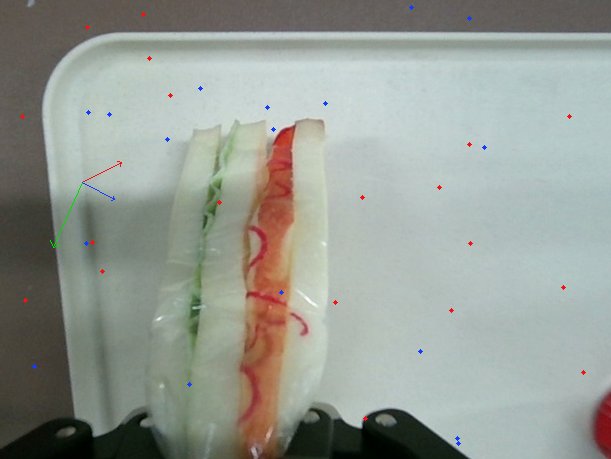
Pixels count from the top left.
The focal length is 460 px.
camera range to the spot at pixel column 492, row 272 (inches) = 9.5
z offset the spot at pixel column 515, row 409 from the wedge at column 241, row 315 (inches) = 5.5
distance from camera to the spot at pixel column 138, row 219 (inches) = 8.4
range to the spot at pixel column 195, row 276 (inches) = 4.9
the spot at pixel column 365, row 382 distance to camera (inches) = 9.3
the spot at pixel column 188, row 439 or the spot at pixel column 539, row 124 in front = spot at pixel column 188, row 439
